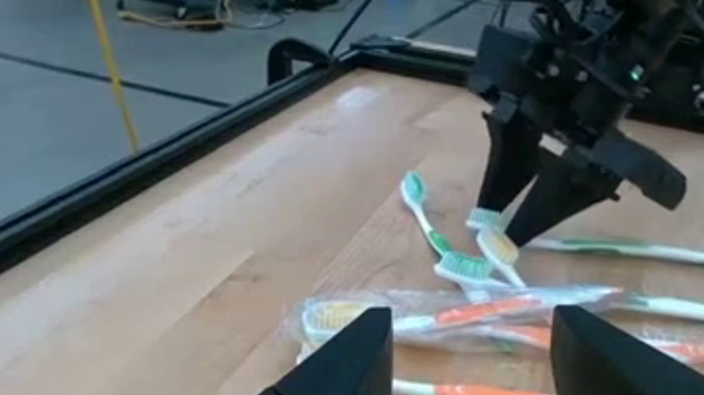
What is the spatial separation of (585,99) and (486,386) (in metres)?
0.18

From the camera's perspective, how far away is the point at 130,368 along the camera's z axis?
0.31m

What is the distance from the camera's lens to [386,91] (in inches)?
28.18

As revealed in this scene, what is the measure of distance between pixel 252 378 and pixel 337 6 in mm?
5146

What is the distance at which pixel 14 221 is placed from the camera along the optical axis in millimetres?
402

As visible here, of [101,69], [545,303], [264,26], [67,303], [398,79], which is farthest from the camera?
[264,26]

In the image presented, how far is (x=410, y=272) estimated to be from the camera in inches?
15.58

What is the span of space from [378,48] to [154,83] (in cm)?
281.1

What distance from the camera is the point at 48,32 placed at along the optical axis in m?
4.07

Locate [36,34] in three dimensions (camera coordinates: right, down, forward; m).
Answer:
(-1.897, -0.984, 4.052)

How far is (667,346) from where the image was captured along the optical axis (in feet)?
1.08

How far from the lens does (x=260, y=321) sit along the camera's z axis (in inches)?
13.65

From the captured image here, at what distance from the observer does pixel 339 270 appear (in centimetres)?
39.5

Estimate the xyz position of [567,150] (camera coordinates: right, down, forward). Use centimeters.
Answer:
(12.9, -2.8, 37.2)

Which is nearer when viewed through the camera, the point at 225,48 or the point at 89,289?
the point at 89,289

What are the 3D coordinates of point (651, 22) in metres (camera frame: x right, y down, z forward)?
(0.175, -0.102, 0.358)

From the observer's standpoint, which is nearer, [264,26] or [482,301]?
[482,301]

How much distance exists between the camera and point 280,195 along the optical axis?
47.8 cm

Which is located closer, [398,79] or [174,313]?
[174,313]

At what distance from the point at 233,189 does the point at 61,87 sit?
3.10 meters

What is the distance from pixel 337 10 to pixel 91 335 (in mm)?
5000

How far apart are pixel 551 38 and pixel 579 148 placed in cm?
6.6

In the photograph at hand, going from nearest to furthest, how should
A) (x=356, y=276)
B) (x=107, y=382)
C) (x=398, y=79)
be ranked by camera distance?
(x=107, y=382) → (x=356, y=276) → (x=398, y=79)
